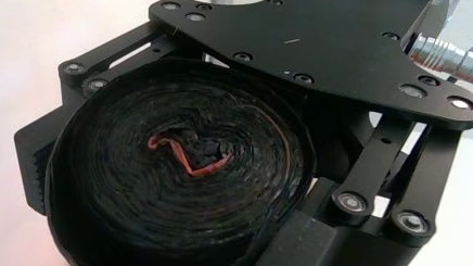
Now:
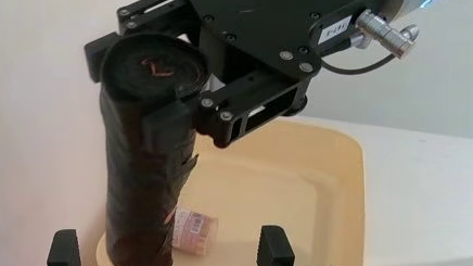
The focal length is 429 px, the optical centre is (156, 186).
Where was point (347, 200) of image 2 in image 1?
hidden
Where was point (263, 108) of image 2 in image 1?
moved
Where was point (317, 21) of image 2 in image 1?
moved
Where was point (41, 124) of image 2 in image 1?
hidden
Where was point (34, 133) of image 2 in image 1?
hidden
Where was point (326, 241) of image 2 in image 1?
hidden
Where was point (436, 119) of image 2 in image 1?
hidden
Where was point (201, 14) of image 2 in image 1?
moved
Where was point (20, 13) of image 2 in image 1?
[17, 13]
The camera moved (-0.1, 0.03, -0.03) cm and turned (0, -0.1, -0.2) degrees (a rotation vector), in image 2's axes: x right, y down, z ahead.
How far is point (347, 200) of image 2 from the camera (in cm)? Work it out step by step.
Match in image 1: hidden, so can't triangulate
Depth: about 57.6 cm
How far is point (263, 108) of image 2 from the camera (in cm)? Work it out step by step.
Match in image 1: it moved, so can't triangulate
Depth: about 17.9 cm
